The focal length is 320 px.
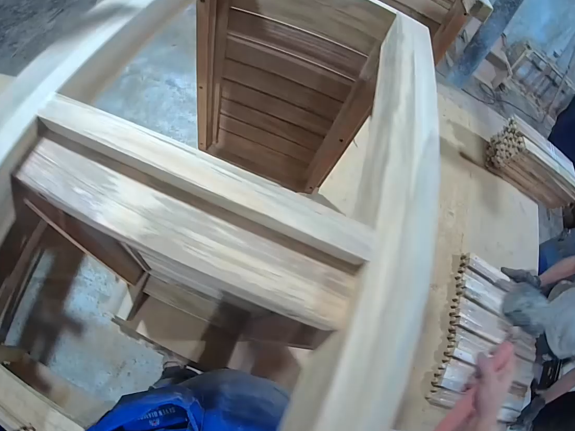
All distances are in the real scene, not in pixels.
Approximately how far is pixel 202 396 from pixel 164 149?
28.3cm

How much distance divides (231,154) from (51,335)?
1239 millimetres

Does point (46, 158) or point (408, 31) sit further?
point (408, 31)

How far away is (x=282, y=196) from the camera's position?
171 millimetres

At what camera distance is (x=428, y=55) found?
28.0 centimetres

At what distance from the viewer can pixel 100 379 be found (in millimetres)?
1114

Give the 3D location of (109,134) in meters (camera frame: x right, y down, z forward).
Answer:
(-0.097, -0.045, 0.153)

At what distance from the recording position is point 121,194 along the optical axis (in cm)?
15.6

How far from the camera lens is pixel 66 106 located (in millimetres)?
150

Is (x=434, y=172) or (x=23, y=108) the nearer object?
(x=23, y=108)

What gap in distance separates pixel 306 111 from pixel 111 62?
0.403 metres

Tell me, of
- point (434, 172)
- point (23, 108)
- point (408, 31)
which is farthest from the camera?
point (408, 31)

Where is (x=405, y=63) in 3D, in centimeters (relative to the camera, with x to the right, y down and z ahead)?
(11.4, -13.7, 25.9)

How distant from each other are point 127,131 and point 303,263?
0.399 ft

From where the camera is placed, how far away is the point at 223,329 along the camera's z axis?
64.9cm

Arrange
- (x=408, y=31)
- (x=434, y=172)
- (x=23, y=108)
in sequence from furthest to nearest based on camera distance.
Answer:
1. (x=408, y=31)
2. (x=434, y=172)
3. (x=23, y=108)

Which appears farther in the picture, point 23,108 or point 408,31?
point 408,31

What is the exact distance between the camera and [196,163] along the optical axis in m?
0.163

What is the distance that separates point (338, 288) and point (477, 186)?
0.991m

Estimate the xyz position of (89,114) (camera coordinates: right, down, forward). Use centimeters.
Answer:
(-11.3, -5.9, 15.3)

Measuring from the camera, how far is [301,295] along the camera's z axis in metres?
0.166

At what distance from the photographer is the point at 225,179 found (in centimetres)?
16.4

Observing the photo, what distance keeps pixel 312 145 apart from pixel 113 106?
1468 mm
